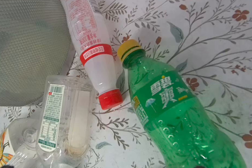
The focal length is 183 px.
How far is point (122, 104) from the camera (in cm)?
25.0
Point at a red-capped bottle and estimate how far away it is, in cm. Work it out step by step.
Location: (87, 27)
Edges: (73, 43), (108, 31)
Size in the image = √((108 − 73)² + (43 − 31)²) = 37 px
True size ≈ 5.0 cm
Depth = focal length × true size ÷ size in the image = 183 × 5.0 ÷ 37 = 24.7 cm
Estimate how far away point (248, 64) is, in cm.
19.2
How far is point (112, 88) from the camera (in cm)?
23.8
